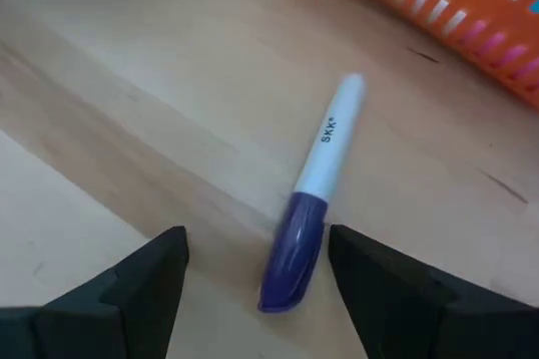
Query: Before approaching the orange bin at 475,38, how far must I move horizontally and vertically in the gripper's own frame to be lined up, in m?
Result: You'd move 0.075 m to the right and 0.062 m up.
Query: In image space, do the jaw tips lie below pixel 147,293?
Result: No.
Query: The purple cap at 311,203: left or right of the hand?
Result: Hmm, right.
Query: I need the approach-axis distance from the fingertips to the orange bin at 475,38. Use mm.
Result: 26 mm.
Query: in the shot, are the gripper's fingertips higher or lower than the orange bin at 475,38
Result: In the shot, the gripper's fingertips appear lower than the orange bin at 475,38.
